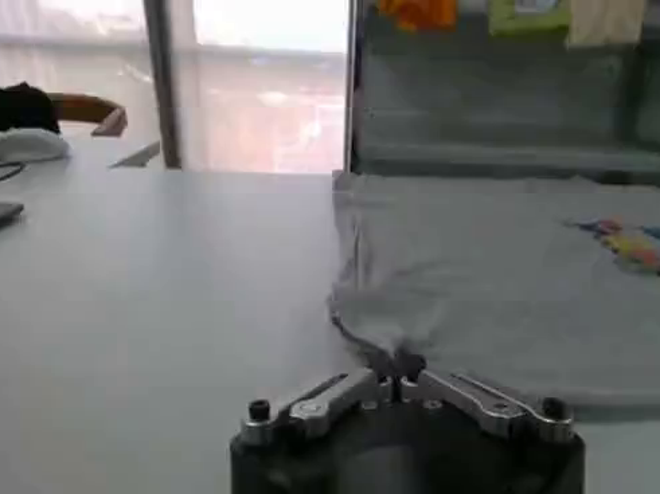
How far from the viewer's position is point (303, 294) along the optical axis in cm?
33.2

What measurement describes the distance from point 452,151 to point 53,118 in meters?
1.33

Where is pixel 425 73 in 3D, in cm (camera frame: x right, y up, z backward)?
(31.1, 56.3, -141.9)

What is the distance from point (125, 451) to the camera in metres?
0.20

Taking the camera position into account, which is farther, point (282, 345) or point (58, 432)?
point (282, 345)

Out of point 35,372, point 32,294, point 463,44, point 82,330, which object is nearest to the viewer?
point 35,372

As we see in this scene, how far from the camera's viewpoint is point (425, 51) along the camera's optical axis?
1394mm

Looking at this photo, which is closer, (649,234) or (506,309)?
(506,309)

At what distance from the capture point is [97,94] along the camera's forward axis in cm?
176.0

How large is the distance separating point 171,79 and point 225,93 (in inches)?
7.93

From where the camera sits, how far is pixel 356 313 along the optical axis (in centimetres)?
30.4

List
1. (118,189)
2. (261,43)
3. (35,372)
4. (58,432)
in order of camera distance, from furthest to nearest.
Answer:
(261,43), (118,189), (35,372), (58,432)

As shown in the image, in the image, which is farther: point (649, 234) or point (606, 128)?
point (606, 128)

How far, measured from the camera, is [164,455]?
0.20 m

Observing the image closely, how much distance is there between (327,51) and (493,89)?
60.2 centimetres

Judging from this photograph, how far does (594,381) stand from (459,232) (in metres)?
0.23

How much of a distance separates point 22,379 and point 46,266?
5.66 inches

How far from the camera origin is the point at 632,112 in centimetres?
139.9

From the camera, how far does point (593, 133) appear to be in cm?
141.0

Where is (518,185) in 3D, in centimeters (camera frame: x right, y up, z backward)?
(27.0, 8.7, -61.5)

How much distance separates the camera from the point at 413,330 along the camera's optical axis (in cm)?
28.8

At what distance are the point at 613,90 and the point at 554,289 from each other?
1.43m

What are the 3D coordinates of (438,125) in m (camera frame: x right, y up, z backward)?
(0.350, 0.389, -1.401)
